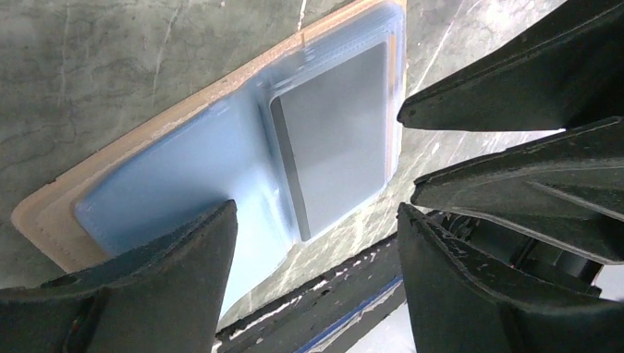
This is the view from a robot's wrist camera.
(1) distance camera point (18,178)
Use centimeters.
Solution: around 10.0 centimeters
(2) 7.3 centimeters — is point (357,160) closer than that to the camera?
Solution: nope
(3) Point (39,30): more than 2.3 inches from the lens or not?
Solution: yep
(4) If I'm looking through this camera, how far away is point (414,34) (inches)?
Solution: around 7.9 inches
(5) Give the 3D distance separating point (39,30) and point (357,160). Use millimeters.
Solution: around 126 millimeters
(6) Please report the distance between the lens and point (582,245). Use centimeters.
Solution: around 13.8 centimeters
